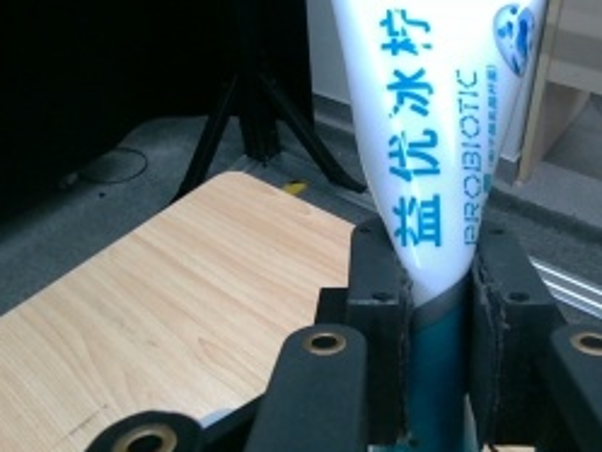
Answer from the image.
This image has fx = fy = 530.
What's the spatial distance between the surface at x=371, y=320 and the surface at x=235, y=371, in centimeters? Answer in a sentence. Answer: A string stretched from the surface at x=371, y=320 to the surface at x=235, y=371 would measure 36.2 centimeters.
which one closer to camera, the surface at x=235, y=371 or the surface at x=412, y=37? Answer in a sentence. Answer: The nearer to the camera, of the surface at x=235, y=371 and the surface at x=412, y=37, is the surface at x=412, y=37.
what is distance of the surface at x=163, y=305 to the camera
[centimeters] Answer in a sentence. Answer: Seen from the camera, the surface at x=163, y=305 lies at a depth of 48.1 centimeters.
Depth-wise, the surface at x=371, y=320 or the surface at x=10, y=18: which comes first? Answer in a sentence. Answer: Checking the surface at x=371, y=320 against the surface at x=10, y=18, the one with less depth is the surface at x=371, y=320.
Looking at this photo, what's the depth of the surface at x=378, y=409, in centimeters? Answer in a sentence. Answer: By my estimate, the surface at x=378, y=409 is 7.9 centimeters from the camera.
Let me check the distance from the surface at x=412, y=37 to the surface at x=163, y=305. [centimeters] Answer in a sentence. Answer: Measured in 3D, the distance from the surface at x=412, y=37 to the surface at x=163, y=305 is 43.3 centimeters.
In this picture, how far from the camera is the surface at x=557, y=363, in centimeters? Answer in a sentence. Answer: Seen from the camera, the surface at x=557, y=363 lies at a depth of 6.4 centimeters.
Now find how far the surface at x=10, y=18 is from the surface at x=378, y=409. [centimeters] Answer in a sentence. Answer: In the real scene, the surface at x=378, y=409 and the surface at x=10, y=18 are separated by 149.0 centimeters, point to point.
